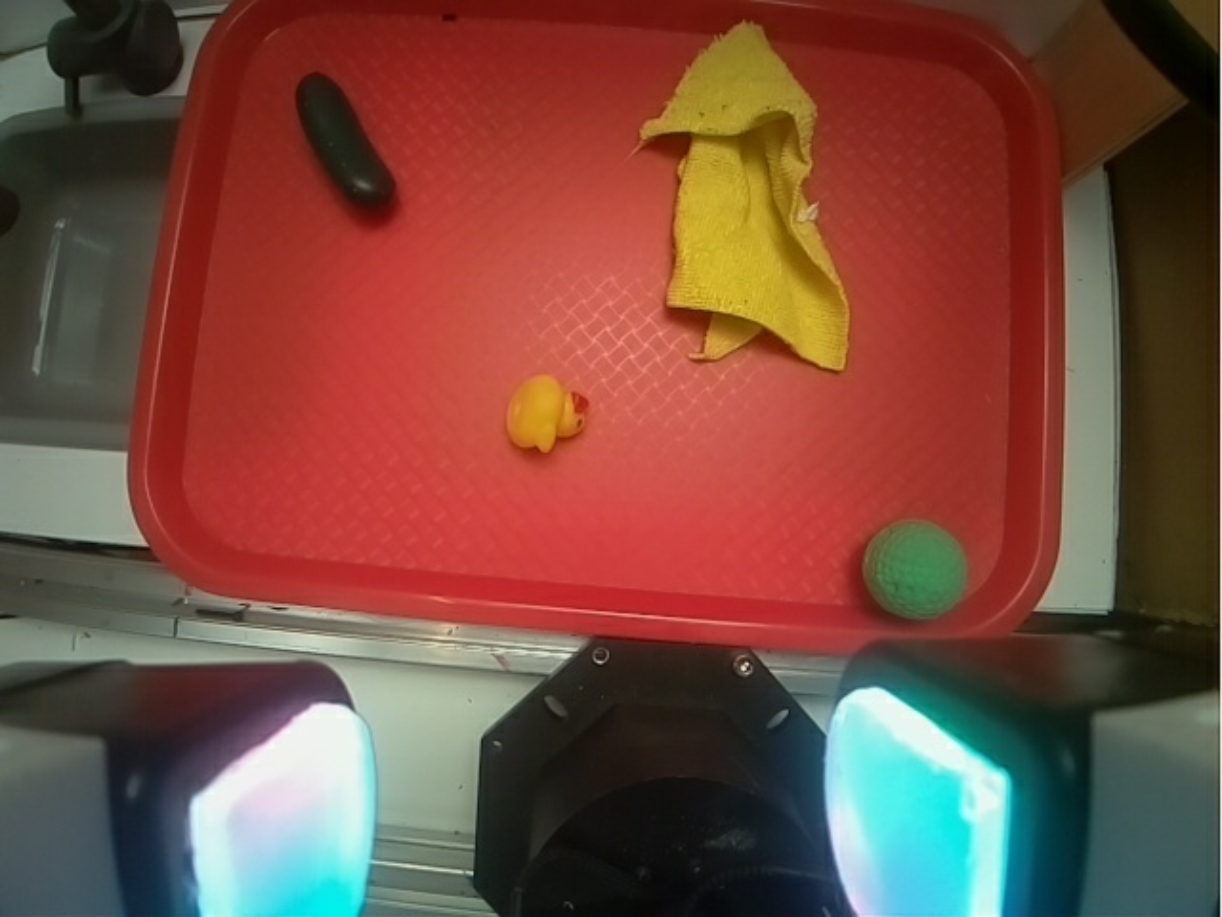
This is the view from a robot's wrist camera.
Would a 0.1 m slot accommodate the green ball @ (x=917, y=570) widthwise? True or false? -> True.
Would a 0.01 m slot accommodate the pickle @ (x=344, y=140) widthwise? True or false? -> False.
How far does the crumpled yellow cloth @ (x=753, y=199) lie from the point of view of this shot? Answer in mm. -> About 282 mm.
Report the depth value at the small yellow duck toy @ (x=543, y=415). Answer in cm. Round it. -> About 27 cm.
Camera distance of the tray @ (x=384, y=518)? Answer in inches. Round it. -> About 11 in.
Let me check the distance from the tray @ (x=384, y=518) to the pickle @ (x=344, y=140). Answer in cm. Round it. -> About 17 cm.
